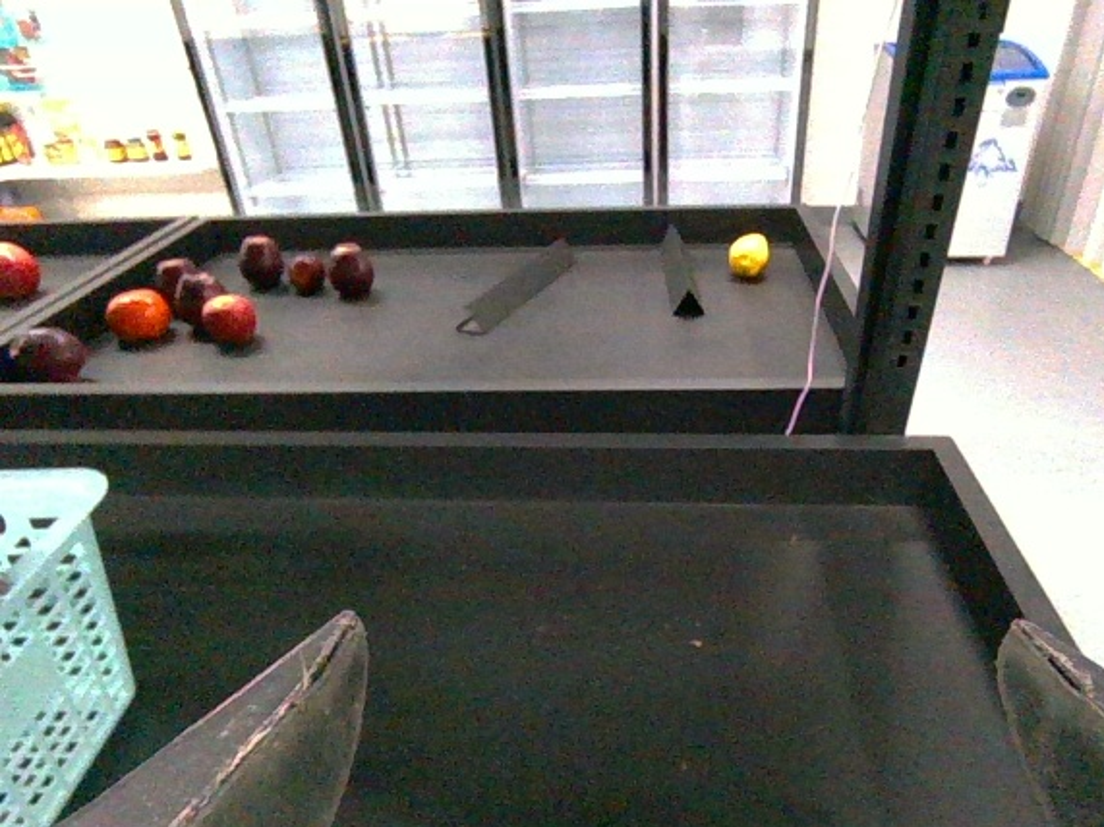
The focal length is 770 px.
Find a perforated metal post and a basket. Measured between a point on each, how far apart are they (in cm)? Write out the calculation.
Perforated metal post: at (948, 37), depth ≈ 58.4 cm
Basket: at (66, 677), depth ≈ 51.2 cm
Offset in the image plane ≈ 78.2 cm
Depth offset = 58.4 − 51.2 = 7.2 cm
Straight-line distance = √(offset in the image plane² + depth offset²) = √(78.2² + 7.2²) = 78.5 cm
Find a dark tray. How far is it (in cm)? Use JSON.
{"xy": [685, 690], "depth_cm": 60.6}
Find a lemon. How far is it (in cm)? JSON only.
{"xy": [749, 252], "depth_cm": 132.0}
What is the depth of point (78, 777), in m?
0.531
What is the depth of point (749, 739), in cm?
56.7
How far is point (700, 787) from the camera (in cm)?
53.4
